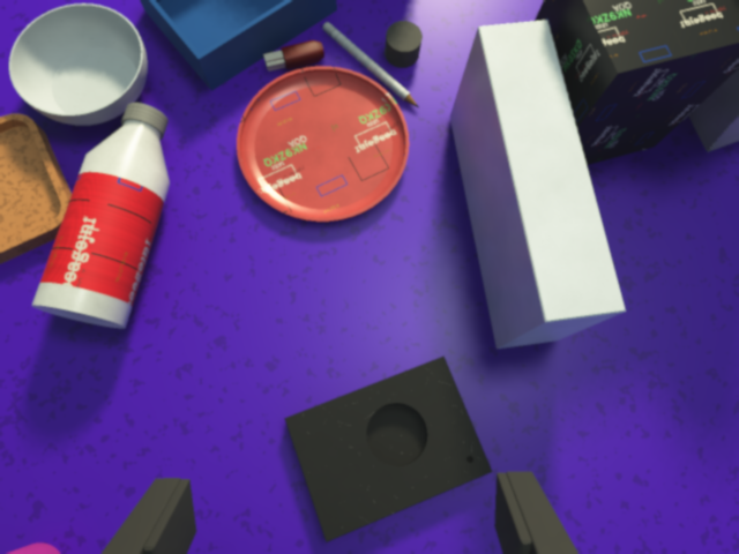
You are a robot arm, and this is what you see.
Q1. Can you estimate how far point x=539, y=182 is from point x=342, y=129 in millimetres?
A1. Approx. 183 mm

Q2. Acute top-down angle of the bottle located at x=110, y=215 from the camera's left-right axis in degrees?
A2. Approx. 79 degrees

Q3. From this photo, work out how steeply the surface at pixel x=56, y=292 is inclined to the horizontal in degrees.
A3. Approx. 10 degrees

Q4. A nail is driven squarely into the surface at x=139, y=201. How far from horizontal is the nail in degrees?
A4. Approx. 38 degrees

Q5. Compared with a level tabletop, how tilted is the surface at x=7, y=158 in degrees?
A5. Approx. 0 degrees

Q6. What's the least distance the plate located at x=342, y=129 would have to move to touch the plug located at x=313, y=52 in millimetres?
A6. Approx. 8 mm

